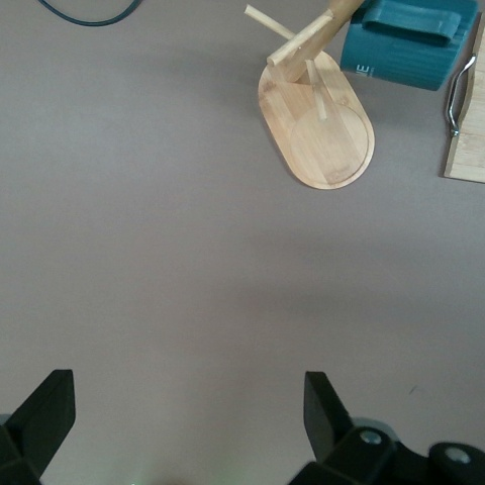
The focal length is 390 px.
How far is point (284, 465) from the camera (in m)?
0.69
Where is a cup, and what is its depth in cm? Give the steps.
Position in the image: (408, 41)
Opposite edges: (351, 21), (462, 48)
Size in the image = sqrt((462 - 351)^2 + (48 - 21)^2) = 114 px
Physical size: about 9.8 cm
Depth = focal length * physical size / size in the image = 390 * 9.8 / 114 = 33.5 cm
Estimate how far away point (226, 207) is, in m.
0.62
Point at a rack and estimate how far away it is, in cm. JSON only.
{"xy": [320, 131], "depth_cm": 58.8}
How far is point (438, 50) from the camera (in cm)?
34.3
